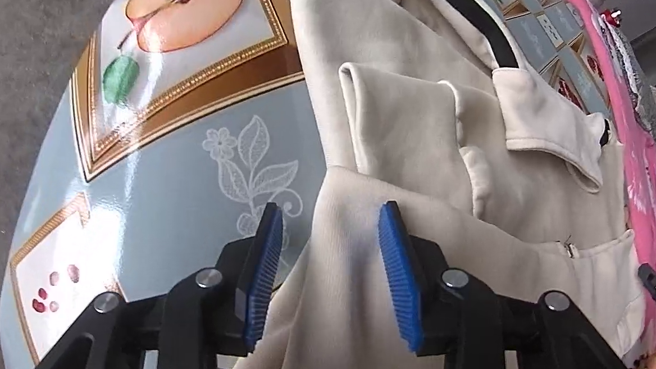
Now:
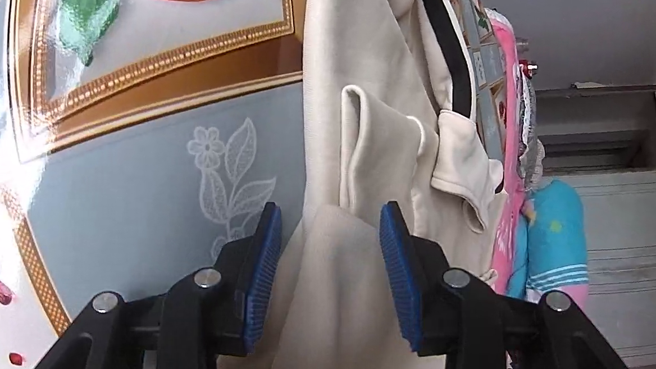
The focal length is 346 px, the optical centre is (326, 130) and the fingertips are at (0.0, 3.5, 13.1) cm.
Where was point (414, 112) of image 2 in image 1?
[453, 78]
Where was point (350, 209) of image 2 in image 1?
[366, 173]
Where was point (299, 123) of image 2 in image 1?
[310, 111]
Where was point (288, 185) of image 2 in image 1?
[311, 164]
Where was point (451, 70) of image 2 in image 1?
[482, 30]
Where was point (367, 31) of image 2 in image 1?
[356, 20]
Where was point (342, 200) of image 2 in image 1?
[358, 166]
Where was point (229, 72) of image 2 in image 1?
[232, 84]
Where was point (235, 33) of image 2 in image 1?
[230, 57]
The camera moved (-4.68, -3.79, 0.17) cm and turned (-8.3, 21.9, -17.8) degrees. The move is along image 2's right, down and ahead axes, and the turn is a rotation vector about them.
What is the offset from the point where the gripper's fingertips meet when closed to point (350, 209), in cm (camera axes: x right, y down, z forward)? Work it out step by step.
In image 1: (366, 173)
Lens distortion: small
Without the rotation = (366, 173) rotated by (8.3, -21.9, 17.8) degrees = (226, 113)
Shift in x = 226 - 350 = -124 px
Pixels from centre = 226 - 326 = -100 px
Depth = (focal length * move right - pixels from centre * move ahead) / shift = (346 * (-4.68) - (-100) * 0.17) / (-124) = (-1619.28 - (-17)) / (-124) = -1602.28 / (-124) = 12.9 cm
Right of the camera = (x - centre x) * depth / focal length = (350 - 326) * 12.9 / 346 = 0.9 cm
Down from the camera = (y - centre y) * depth / focal length = (209 - 130) * 12.9 / 346 = 2.9 cm
From the fingertips = (right, down, depth) - fingertips = (0.9, 2.9, 12.9) - (0.0, 3.5, 13.1) = (0.9, -0.6, -0.2) cm
Would closing now pinch that exact spot? yes
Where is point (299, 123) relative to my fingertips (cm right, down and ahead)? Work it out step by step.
In image 1: (310, 111)
Lens distortion: small
Without the rotation = (310, 111) rotated by (8.3, -21.9, 17.8) degrees = (184, 29)
Shift in x = 184 - 299 = -115 px
Pixels from centre = 184 - 326 = -142 px
Depth = (focal length * move right - pixels from centre * move ahead) / shift = (346 * (-4.68) - (-142) * 0.17) / (-115) = (-1619.28 - (-24.14)) / (-115) = -1595.14 / (-115) = 13.9 cm
Right of the camera = (x - centre x) * depth / focal length = (299 - 326) * 13.9 / 346 = -1.1 cm
Down from the camera = (y - centre y) * depth / focal length = (123 - 130) * 13.9 / 346 = -0.3 cm
From the fingertips = (right, down, depth) - fingertips = (-1.1, -0.3, 13.9) - (0.0, 3.5, 13.1) = (-1.1, -3.8, 0.8) cm
Would closing now pinch that exact spot? no
